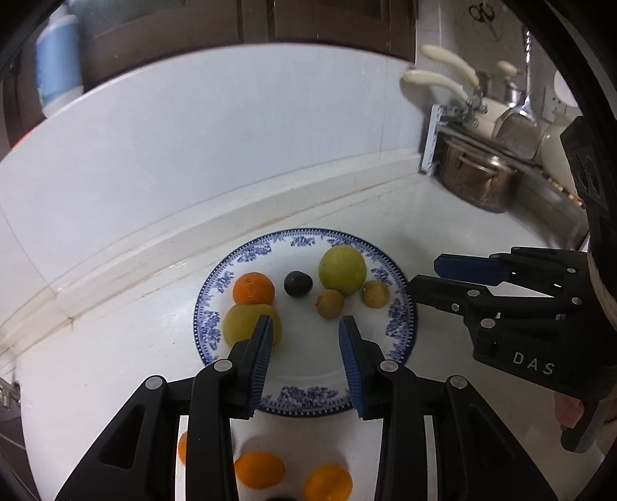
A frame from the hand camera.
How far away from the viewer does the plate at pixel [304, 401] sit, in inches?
about 6.1 in
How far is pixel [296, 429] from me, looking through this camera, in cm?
about 14.7 cm
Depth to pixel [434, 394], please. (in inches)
about 2.4 in
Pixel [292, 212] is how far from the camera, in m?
about 0.342 m
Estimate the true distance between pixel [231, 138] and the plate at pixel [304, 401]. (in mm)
about 275 mm
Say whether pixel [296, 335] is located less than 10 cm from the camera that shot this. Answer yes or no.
no
